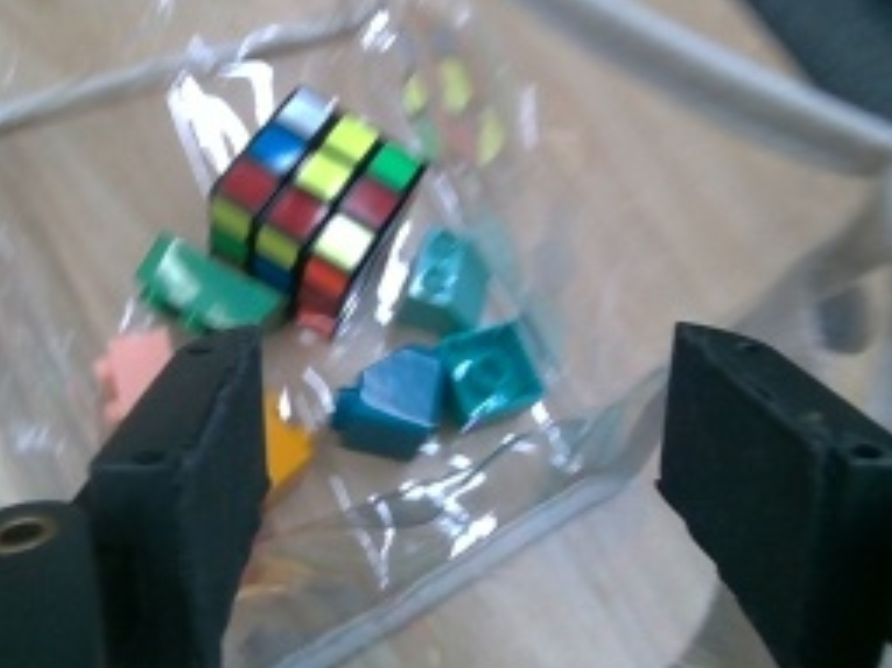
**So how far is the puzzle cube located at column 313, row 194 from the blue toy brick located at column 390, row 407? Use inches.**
About 3.0 inches.

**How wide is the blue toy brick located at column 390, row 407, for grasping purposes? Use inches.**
About 1.3 inches.

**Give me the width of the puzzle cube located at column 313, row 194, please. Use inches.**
About 2.2 inches.

